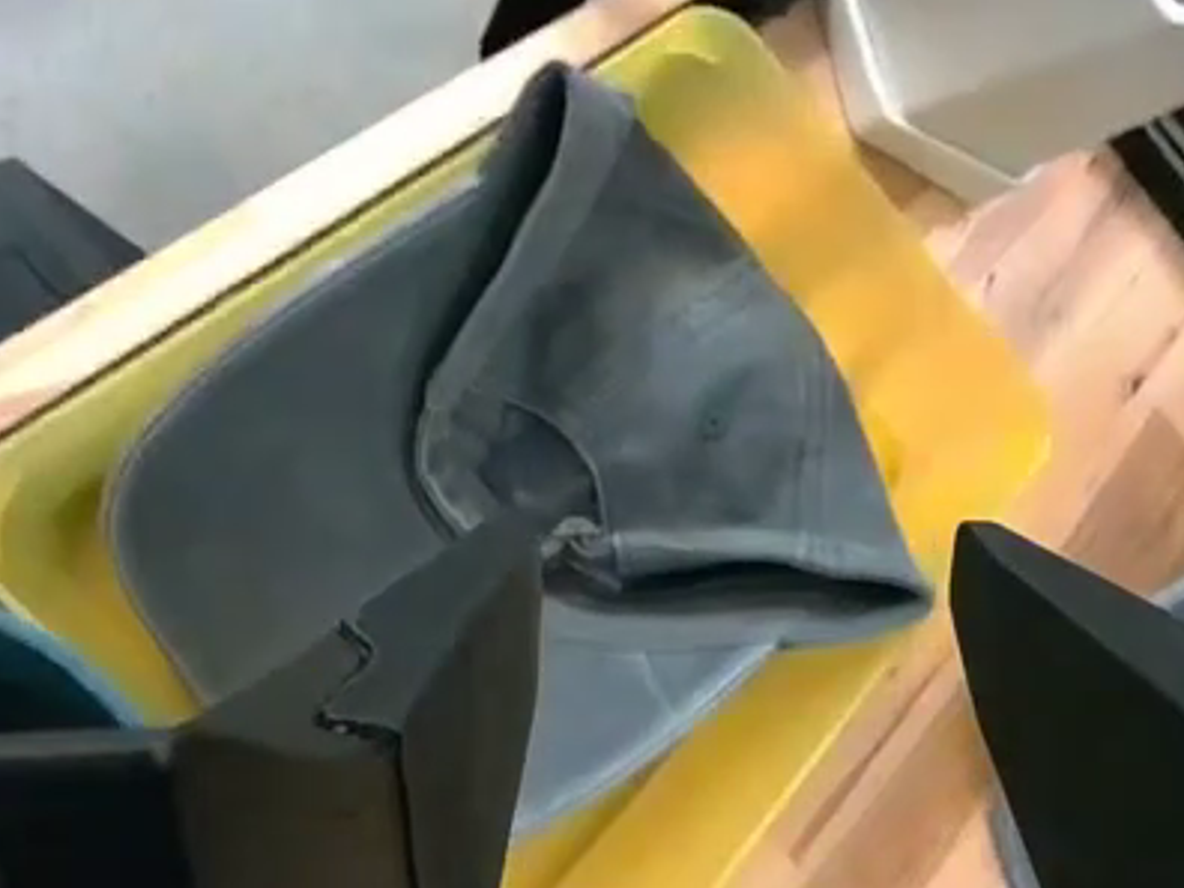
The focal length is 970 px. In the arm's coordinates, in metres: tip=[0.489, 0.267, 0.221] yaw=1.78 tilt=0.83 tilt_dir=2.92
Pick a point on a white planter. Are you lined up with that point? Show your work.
White planter: at (1050, 4)
Where the gripper would land, going straight down: (442, 706)
Gap right in the image ≈ 0.155 m
Gap up in the image ≈ 0.220 m
Image right, in the arm's axes = (cos(yaw), sin(yaw)) = (cos(1.78), sin(1.78)) = (-0.208, 0.978)
Image up, in the arm's axes = (-sin(yaw), cos(yaw)) = (-0.978, -0.208)
Move = gap right × image right + gap up × image up = 0.155 × (-0.208, 0.978) + 0.220 × (-0.978, -0.208) = (-0.247, 0.106) m
Goal = tip + move = (0.489, 0.267) + (-0.247, 0.106) = (0.242, 0.373) m
Length of the move = √((-0.247)² + 0.106²) = 0.269 m
Lined up (within 0.02 m)? 0.269 ≥ 0.02, so no
